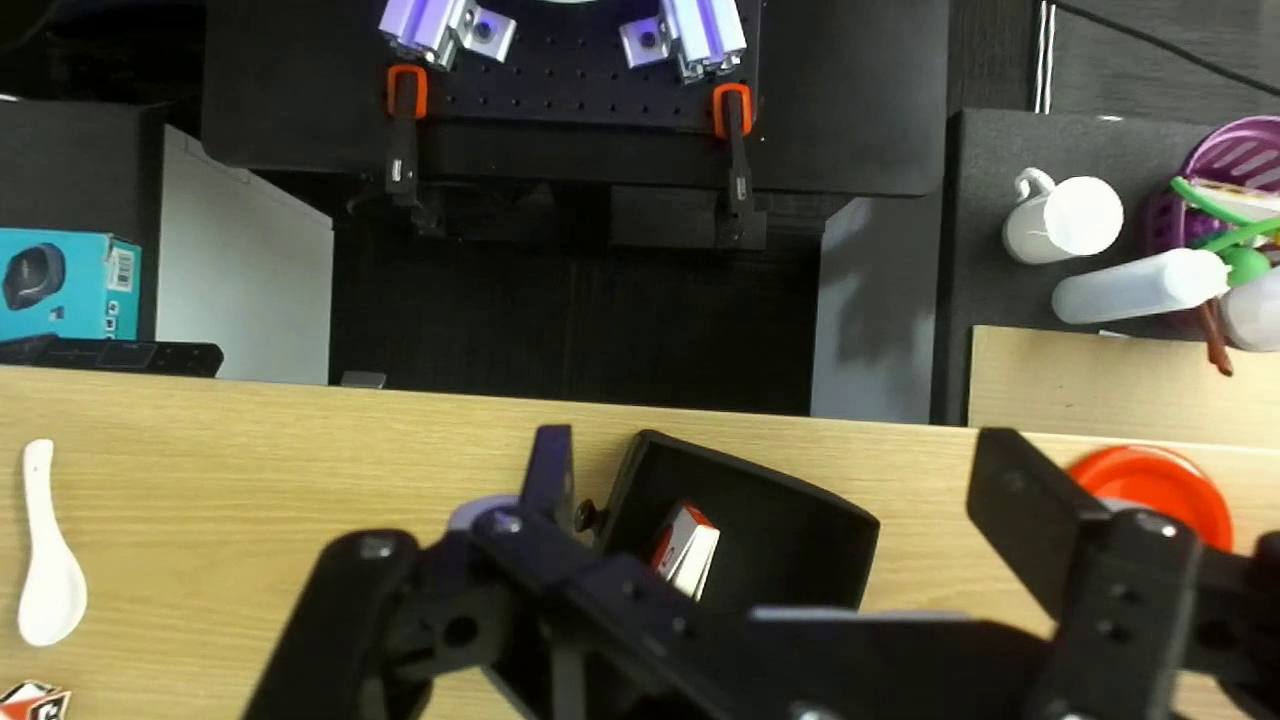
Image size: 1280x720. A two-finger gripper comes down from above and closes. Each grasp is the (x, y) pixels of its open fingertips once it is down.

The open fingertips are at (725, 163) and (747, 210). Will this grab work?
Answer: No

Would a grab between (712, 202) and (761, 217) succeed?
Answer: Yes

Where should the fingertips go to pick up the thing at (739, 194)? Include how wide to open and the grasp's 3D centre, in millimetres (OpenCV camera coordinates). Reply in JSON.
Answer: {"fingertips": [[713, 157], [755, 156]], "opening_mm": 33, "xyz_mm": [75, -163, 579]}

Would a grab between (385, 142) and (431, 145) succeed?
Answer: Yes

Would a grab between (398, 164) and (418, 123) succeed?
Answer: No

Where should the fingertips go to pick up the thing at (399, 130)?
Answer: [[384, 133], [433, 137]]

